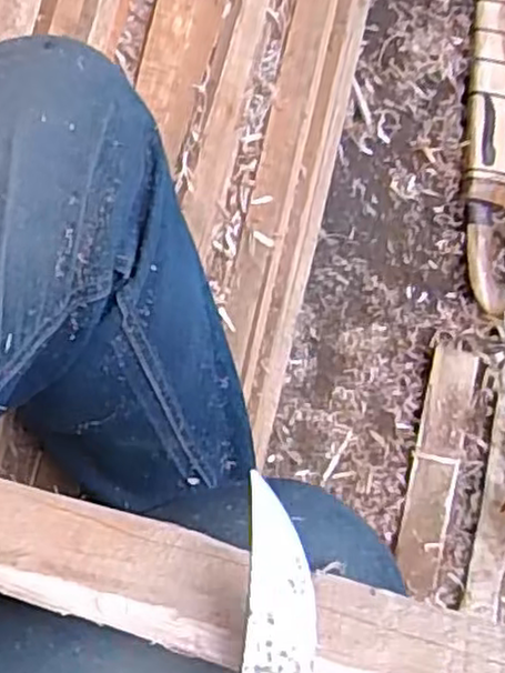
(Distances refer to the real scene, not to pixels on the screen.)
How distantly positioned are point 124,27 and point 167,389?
326 mm

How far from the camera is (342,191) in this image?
3.036 ft

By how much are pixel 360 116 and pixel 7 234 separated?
66.4 centimetres

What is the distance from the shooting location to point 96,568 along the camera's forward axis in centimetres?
27.3

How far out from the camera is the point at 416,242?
3.178ft

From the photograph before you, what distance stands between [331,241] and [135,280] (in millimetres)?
519

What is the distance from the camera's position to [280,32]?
732 mm

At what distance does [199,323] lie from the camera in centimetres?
51.0

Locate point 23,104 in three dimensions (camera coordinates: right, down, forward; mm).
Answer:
(-108, -109, 360)

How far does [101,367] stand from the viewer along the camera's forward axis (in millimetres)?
450

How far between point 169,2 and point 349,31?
0.255m

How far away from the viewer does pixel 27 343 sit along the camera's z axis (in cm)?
39.9

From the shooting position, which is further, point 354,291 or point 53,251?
point 354,291

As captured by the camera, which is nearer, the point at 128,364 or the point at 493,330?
the point at 128,364

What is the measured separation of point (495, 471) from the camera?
919 millimetres

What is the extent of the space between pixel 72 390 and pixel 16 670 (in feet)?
0.677

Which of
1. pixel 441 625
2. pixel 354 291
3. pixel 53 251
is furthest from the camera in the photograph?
pixel 354 291

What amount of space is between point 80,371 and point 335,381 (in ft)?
1.679

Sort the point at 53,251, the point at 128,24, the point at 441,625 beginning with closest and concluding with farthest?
the point at 441,625, the point at 53,251, the point at 128,24

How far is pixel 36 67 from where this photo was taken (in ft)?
1.222

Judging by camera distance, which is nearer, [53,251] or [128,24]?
[53,251]

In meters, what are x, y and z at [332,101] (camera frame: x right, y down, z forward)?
(0.085, -0.252, 0.838)

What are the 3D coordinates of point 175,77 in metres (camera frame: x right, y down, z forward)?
(-0.065, -0.217, 0.647)
